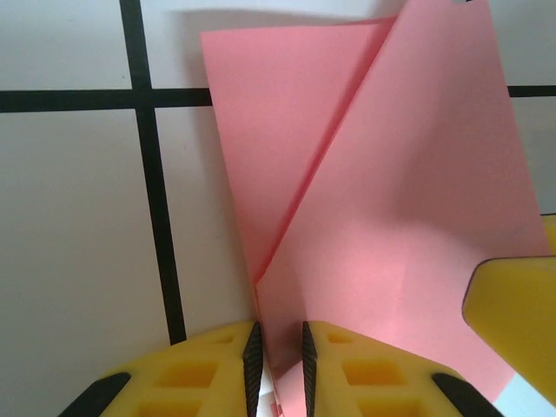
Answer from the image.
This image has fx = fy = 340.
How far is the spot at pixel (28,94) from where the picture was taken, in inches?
2.5 inches.
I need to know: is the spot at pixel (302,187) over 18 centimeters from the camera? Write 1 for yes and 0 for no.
0
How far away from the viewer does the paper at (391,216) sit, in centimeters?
9.9 centimeters.
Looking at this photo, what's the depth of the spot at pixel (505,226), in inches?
4.5 inches.
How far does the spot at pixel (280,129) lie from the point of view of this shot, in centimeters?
8.3 centimeters.
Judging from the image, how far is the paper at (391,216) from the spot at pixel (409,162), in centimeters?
1.6 centimeters.
